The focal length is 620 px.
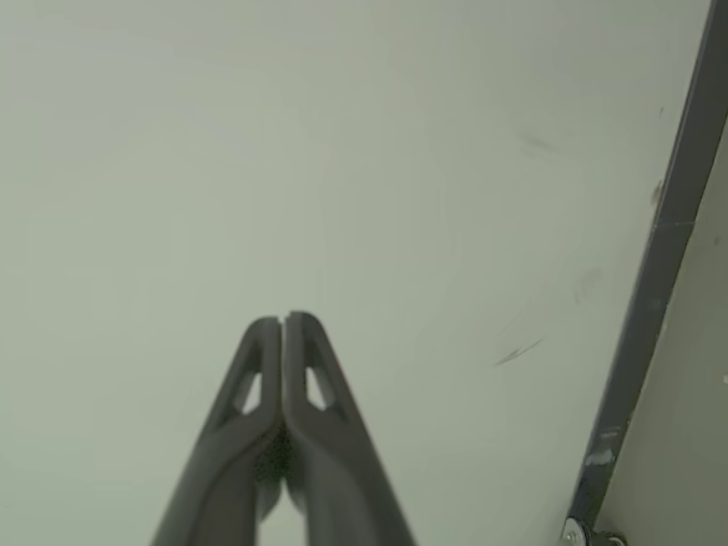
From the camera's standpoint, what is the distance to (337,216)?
619 mm

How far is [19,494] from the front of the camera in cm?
69.2

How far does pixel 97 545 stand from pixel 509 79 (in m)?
0.727

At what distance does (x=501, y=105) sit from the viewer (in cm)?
60.1

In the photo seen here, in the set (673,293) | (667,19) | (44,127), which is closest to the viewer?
(44,127)

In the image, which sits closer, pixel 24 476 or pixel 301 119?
pixel 301 119

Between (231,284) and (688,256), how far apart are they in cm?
47.4

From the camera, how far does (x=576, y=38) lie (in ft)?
1.912

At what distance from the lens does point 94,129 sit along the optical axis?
51.0cm

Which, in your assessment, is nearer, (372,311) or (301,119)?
(301,119)

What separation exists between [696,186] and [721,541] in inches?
14.51

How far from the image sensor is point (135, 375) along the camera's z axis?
0.653 m

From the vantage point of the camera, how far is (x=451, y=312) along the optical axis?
719mm

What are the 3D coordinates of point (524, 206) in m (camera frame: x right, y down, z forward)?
(0.161, -0.067, 0.669)

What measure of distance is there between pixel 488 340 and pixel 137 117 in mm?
466

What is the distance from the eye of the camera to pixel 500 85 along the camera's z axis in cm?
58.9

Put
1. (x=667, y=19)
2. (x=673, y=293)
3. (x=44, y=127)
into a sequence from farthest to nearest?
(x=673, y=293), (x=667, y=19), (x=44, y=127)

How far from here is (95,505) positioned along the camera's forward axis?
0.718 metres

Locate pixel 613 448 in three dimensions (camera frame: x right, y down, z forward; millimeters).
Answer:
(330, 235, 869)

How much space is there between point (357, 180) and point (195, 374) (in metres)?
0.278

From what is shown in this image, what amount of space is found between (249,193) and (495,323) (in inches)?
13.05

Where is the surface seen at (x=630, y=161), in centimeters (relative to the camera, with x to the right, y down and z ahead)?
(26.2, -11.0, 67.0)

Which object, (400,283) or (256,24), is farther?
(400,283)
